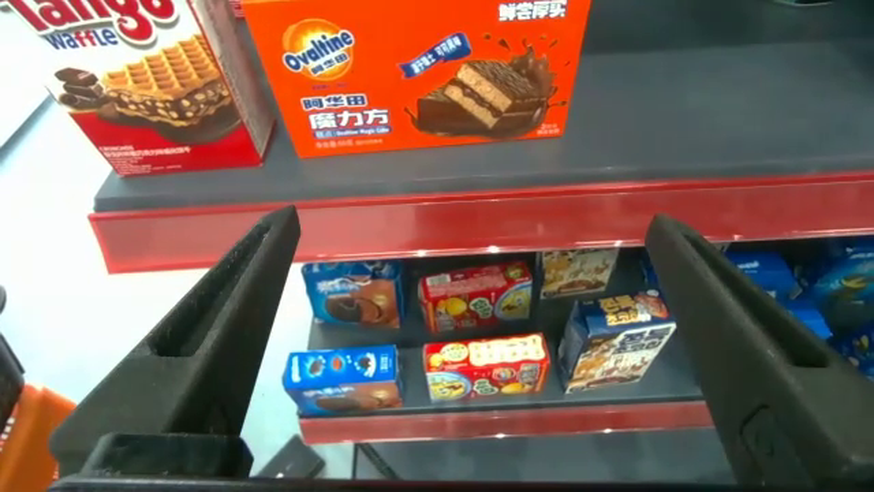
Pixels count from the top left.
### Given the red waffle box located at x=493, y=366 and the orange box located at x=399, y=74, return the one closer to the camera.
The orange box.

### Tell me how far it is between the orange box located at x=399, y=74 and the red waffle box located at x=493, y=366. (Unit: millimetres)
~385 mm.

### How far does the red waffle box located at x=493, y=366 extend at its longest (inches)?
~5.7 in.

